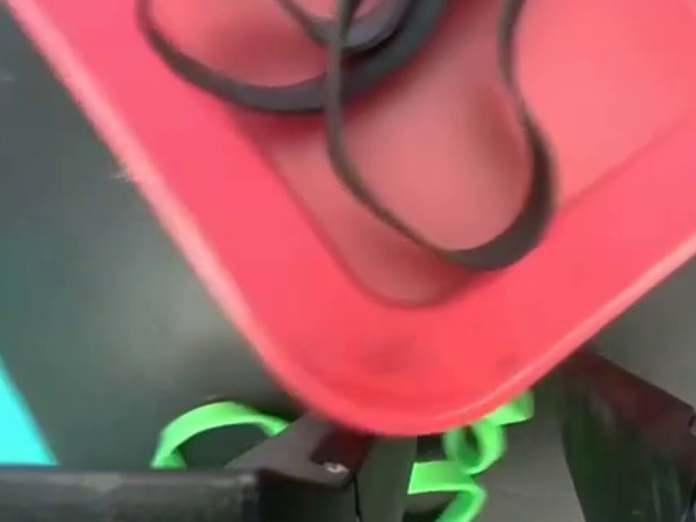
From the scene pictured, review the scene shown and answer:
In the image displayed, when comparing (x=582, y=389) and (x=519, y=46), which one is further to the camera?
(x=519, y=46)

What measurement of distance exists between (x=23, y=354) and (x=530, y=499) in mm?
128

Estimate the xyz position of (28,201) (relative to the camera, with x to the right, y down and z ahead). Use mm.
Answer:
(-76, -14, 138)

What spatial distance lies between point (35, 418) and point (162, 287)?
4.3 cm

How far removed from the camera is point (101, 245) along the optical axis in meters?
0.136

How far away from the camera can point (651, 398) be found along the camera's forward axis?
7.2 centimetres

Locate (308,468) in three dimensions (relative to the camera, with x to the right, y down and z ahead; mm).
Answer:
(-4, 24, 61)

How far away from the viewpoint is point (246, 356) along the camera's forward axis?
0.132 meters

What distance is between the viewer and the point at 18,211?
138 millimetres

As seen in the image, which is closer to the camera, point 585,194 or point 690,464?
point 690,464

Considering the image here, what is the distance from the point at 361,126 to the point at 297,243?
0.039 m

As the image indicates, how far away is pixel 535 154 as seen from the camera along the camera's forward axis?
0.120 metres

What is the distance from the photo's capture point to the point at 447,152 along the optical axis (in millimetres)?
127

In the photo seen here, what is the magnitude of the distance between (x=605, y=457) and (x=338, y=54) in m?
0.100

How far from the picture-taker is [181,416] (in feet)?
0.436

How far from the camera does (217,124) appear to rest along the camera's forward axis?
0.113 metres
